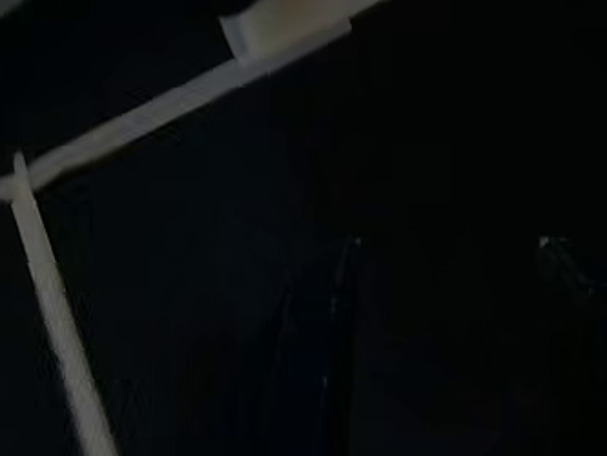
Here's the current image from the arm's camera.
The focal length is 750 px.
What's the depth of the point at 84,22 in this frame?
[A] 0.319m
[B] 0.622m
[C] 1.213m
B
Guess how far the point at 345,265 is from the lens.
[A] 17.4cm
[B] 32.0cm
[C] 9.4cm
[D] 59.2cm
C
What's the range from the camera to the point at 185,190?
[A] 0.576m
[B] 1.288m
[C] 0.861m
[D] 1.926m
A
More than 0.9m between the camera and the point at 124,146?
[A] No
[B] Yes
A
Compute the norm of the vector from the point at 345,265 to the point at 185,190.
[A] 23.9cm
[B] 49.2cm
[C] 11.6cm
B
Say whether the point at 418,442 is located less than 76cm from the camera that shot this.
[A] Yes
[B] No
A
